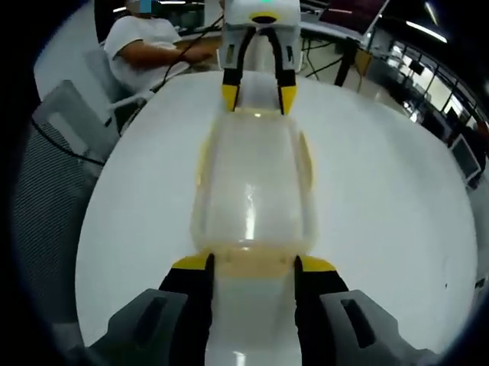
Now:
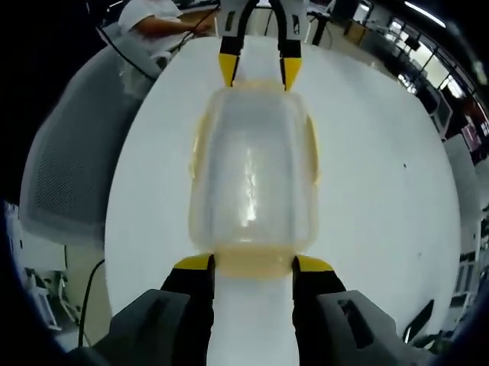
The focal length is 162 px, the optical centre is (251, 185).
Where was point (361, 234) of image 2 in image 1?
out of view
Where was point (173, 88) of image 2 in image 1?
[118, 198]
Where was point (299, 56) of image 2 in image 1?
moved
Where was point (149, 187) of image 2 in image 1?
out of view
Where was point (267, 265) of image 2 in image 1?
moved
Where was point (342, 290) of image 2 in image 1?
on the gripper
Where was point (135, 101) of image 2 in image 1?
[80, 203]
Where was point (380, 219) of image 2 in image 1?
out of view
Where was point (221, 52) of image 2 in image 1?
moved
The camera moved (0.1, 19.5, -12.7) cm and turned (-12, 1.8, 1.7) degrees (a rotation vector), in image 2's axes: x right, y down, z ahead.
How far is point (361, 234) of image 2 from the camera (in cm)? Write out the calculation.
Same point in image 1: out of view, so can't triangulate
Depth ~ 19.0 cm
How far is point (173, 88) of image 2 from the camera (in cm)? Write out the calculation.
Same point in image 1: (118, 198)
Lens distortion: too large to triangulate
Depth ~ 26.5 cm
